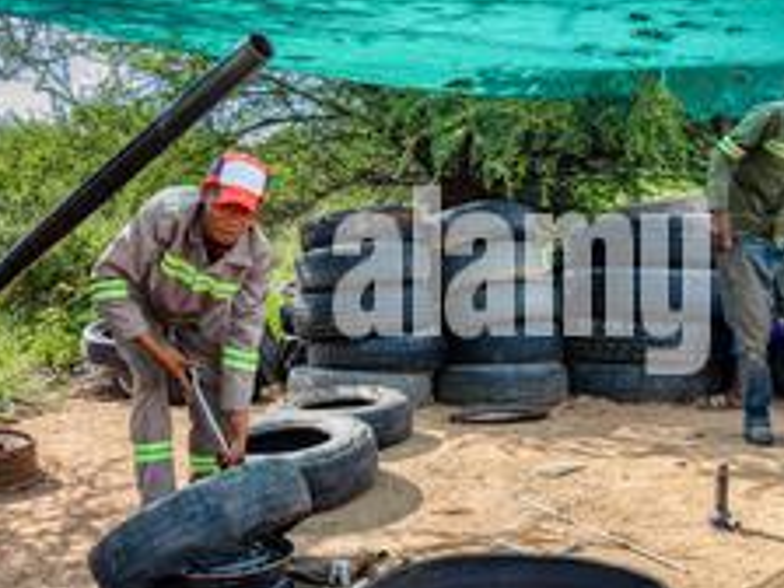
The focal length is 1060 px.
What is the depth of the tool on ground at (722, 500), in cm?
475.8
